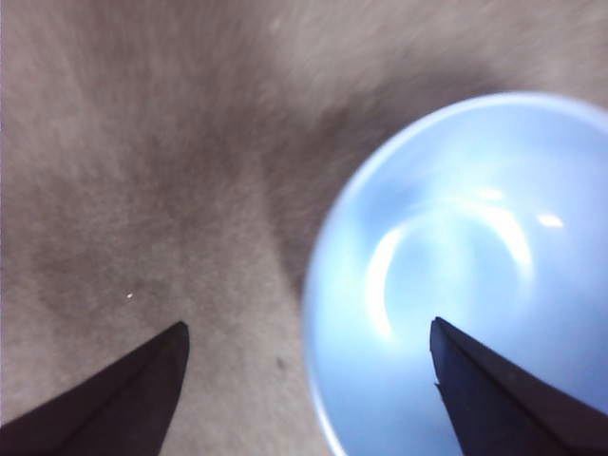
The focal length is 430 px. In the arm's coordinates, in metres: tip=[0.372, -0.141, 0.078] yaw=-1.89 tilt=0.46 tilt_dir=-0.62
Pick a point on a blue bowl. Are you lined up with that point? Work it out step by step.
Blue bowl: pixel (465, 275)
Spot straight below the gripper: (313, 331)
Gap right in the picture ≈ 0.068 m
Gap up in the picture ≈ 0.014 m
Picture right, in the arm's axes = (cos(yaw), sin(yaw)) = (cos(-1.89), sin(-1.89)) = (-0.314, -0.949)
Picture up, in the arm's axes = (-sin(yaw), cos(yaw)) = (0.949, -0.314)
Move = gap right * picture right + gap up * picture up = 0.068 * (-0.314, -0.949) + 0.014 * (0.949, -0.314) = (-0.008, -0.069) m
Target = tip + move = (0.372, -0.141) + (-0.008, -0.069) = (0.364, -0.210) m
Distance to move = sqrt((-0.008)^2 + (-0.069)^2) = 0.069 m
Lined up (within 0.02 m)? 0.069 >= 0.02, so no
